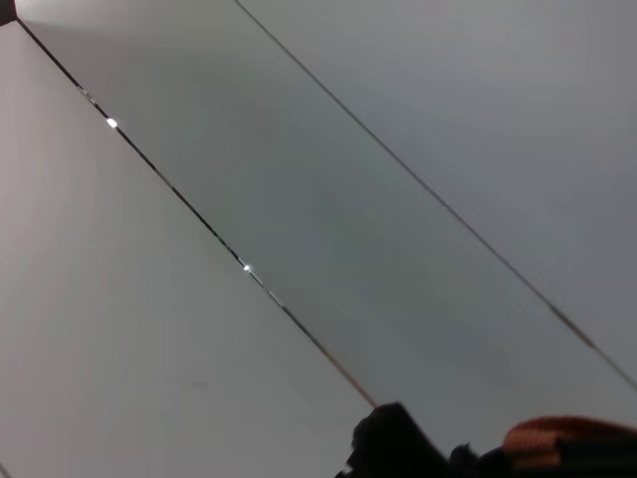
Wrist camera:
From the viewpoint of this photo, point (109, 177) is 94.0cm away.
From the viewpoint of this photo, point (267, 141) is 73.9cm away.
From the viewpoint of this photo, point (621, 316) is 53.0cm away.
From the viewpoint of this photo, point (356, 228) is 70.8cm away.
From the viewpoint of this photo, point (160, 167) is 94.7cm away.
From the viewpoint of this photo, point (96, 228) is 89.6cm away.
